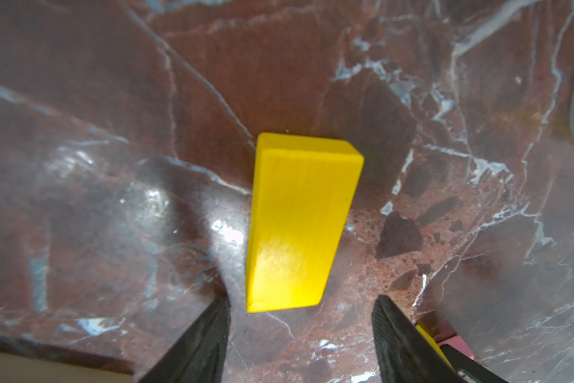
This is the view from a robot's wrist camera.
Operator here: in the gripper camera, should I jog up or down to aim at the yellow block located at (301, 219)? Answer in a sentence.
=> Move the hand up.
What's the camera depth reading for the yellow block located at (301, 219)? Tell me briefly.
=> About 3 inches from the camera.
